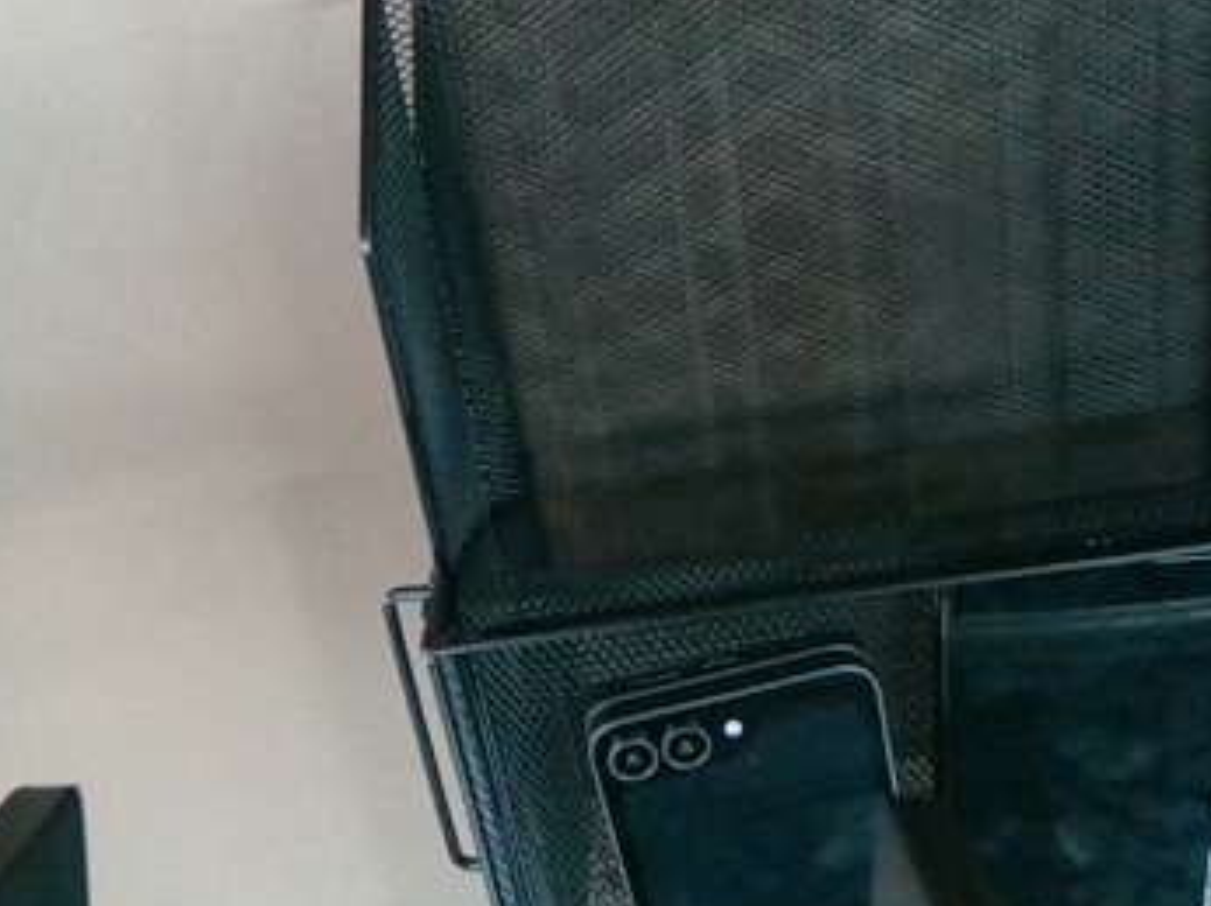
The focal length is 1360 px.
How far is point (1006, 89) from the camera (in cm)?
40.4
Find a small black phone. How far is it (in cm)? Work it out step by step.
Pixel: (740, 771)
Edges: (613, 835), (889, 769)
Apparent size = √((889 − 613)² + (835 − 769)²) = 284 px
Physical size ≈ 7.0 cm
Depth = focal length × physical size ÷ apparent size = 1360 × 7.0 ÷ 284 = 33.5 cm
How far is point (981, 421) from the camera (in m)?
0.447
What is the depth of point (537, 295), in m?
0.432
